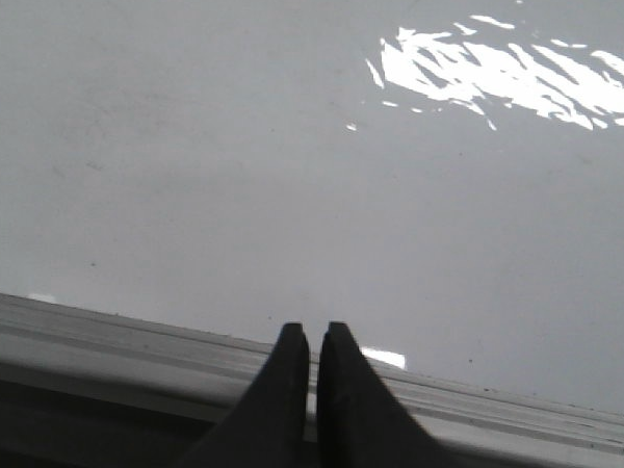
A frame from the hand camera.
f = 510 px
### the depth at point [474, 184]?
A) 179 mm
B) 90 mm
A

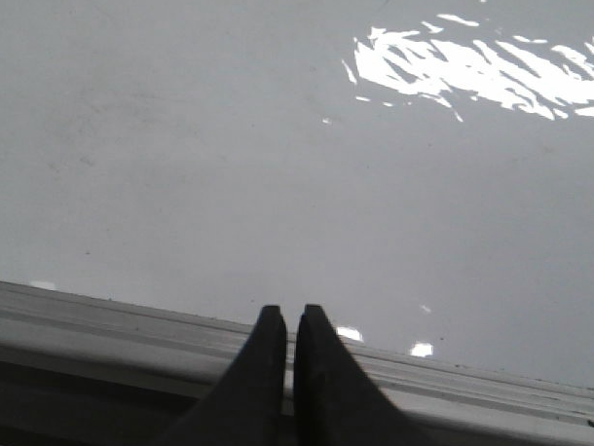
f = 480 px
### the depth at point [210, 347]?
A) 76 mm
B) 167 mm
B

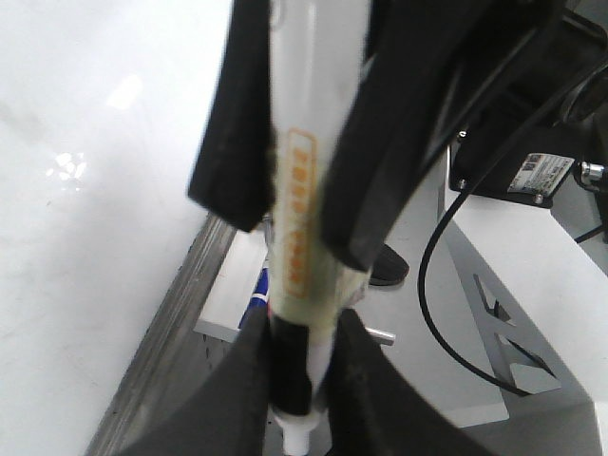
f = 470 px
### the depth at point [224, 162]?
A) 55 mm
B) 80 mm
B

